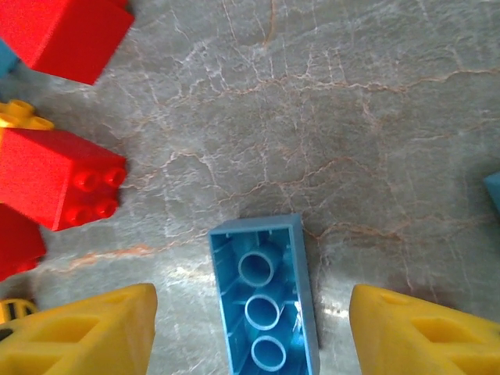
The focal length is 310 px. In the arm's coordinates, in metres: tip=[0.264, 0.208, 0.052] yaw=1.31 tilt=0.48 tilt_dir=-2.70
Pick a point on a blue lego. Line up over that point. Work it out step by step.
Blue lego: at (259, 261)
Going straight down, the gripper lands at: (270, 277)
Gap right in the image ≈ -0.005 m
Gap up in the image ≈ 0.005 m
Image right, in the arm's axes = (cos(yaw), sin(yaw)) = (cos(1.31), sin(1.31)) = (0.258, 0.966)
Image up, in the arm's axes = (-sin(yaw), cos(yaw)) = (-0.966, 0.258)
Move = gap right × image right + gap up × image up = -0.005 × (0.258, 0.966) + 0.005 × (-0.966, 0.258) = (-0.006, -0.004) m
New position = tip + move = (0.264, 0.208) + (-0.006, -0.004) = (0.258, 0.204) m
Length of the move = √((-0.006)² + (-0.004)²) = 0.007 m
Lined up to begin with (within 0.02 m)? 0.007 < 0.02, so yes
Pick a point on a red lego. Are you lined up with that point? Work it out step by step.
Red lego: at (61, 180)
Going straight down, the gripper lands at: (270, 277)
Gap right in the image ≈ -0.081 m
Gap up in the image ≈ 0.034 m
Image right, in the arm's axes = (cos(yaw), sin(yaw)) = (cos(1.31), sin(1.31)) = (0.258, 0.966)
Image up, in the arm's axes = (-sin(yaw), cos(yaw)) = (-0.966, 0.258)
Move = gap right × image right + gap up × image up = -0.081 × (0.258, 0.966) + 0.034 × (-0.966, 0.258) = (-0.054, -0.069) m
New position = tip + move = (0.264, 0.208) + (-0.054, -0.069) = (0.210, 0.139) m
Length of the move = √((-0.054)² + (-0.069)²) = 0.088 m
Lined up (within 0.02 m)? 0.088 ≥ 0.02, so no
